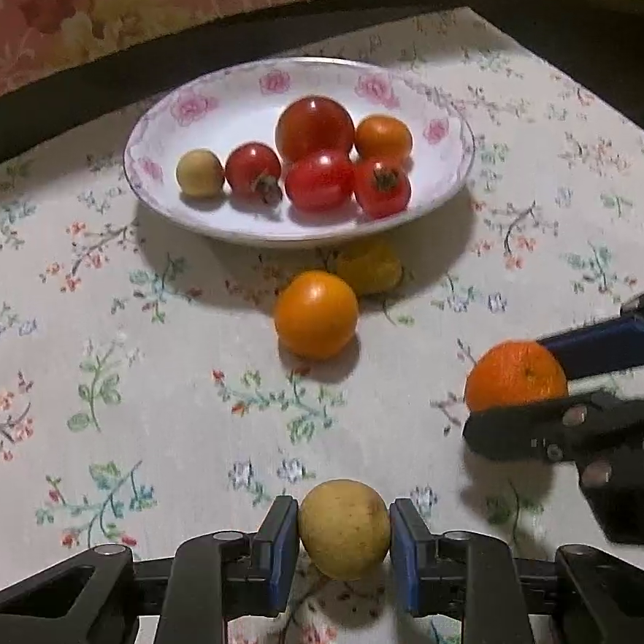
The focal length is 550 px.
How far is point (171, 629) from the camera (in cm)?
7.2
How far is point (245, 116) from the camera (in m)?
0.307
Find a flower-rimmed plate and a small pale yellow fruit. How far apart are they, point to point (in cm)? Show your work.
Flower-rimmed plate: pixel (445, 133), depth ≈ 27.8 cm
Small pale yellow fruit: pixel (344, 528), depth ≈ 14.6 cm
Gap in the image plane ≈ 18.8 cm
Depth gap = 27.8 − 14.6 = 13.2 cm
Total distance = √(gap in the image plane² + depth gap²) = √(18.8² + 13.2²) = 23.0 cm
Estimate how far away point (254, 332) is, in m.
0.229
